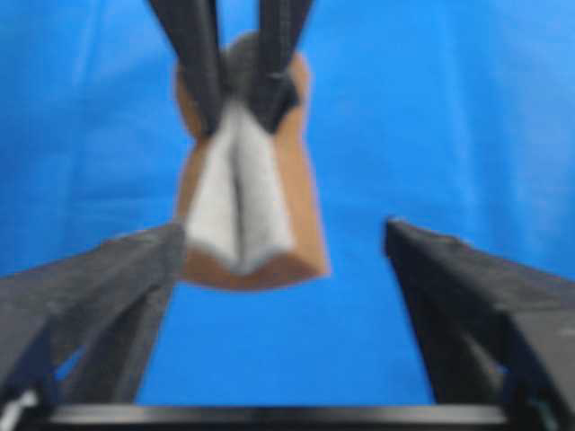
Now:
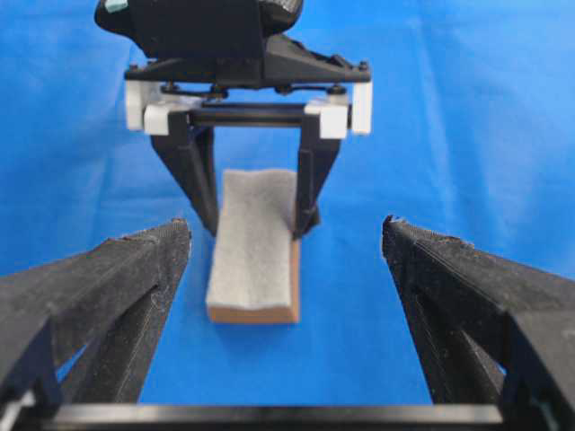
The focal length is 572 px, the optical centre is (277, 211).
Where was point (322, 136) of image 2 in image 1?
moved
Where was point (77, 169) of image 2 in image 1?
[43, 160]
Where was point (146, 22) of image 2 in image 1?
moved
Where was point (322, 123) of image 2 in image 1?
moved
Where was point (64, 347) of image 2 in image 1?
on the gripper
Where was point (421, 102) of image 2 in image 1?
[439, 80]
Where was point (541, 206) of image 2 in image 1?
out of view
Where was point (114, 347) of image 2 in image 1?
on the gripper
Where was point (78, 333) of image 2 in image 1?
on the gripper
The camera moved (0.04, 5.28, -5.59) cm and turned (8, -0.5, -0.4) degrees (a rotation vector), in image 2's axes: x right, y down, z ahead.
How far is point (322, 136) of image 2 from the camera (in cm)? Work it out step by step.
In image 1: it moved, so can't triangulate
Depth by eye ≈ 30.3 cm
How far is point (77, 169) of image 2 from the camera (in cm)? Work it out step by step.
In image 1: (43, 160)
Lens distortion: small
With the camera's turn undone = (43, 160) rotated by (-8, 0.5, 0.4) degrees = (50, 238)
Disparity in y = 238 - 169 = 69 px
Pixels from centre = 238 - 211 = 27 px
Depth = (focal length * move down - pixels from centre * move ahead) / disparity = (572 * 5.28 - 27 * (-5.59)) / 69 = (3020.16 - (-150.93)) / 69 = 3171.09 / 69 = 46.0 cm
